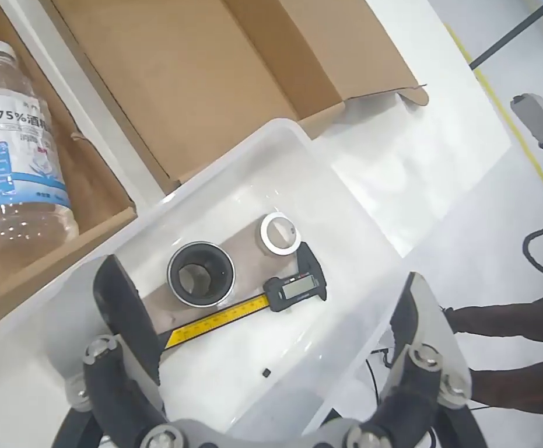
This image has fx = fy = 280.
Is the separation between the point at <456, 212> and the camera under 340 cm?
yes
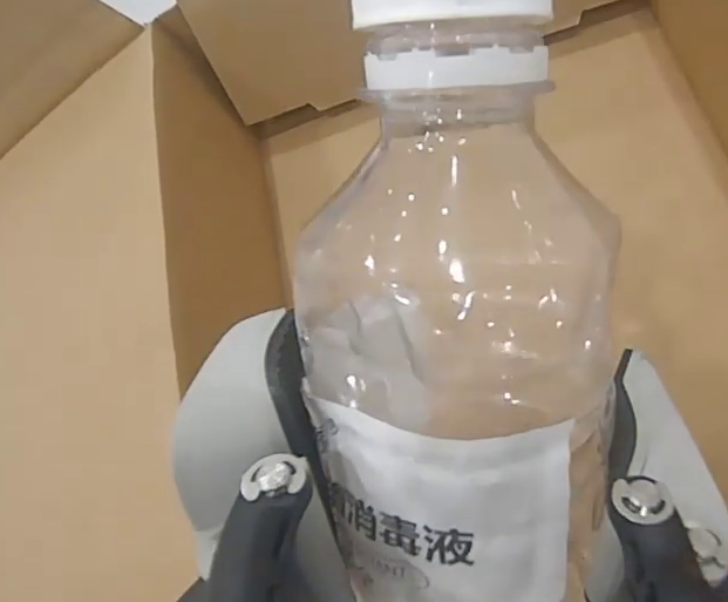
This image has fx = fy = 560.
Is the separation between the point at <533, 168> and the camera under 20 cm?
yes
